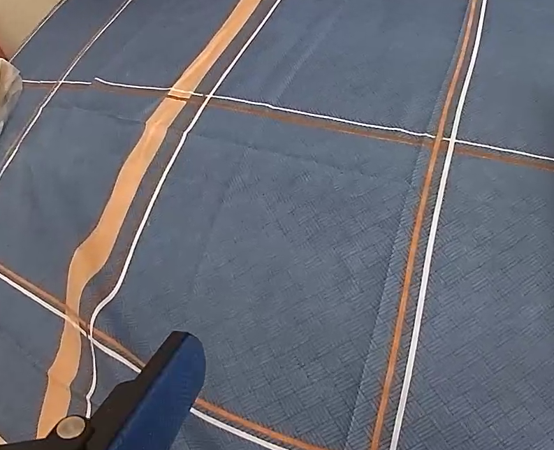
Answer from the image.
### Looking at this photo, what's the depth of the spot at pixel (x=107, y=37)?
Looks like 0.459 m.

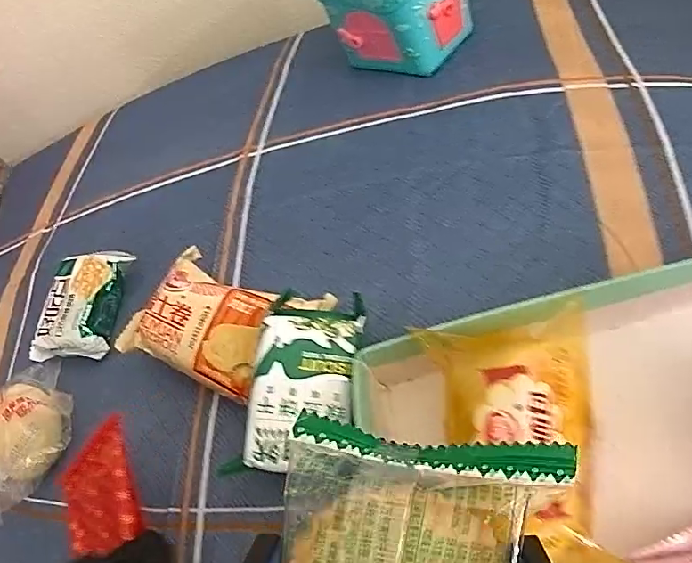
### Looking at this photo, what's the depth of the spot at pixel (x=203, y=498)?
Looks like 0.234 m.

